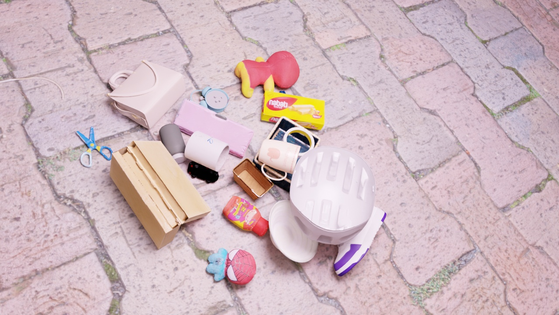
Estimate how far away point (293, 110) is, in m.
1.260
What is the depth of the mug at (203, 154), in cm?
113.9
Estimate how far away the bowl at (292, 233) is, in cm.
109.9
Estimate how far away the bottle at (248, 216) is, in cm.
111.2
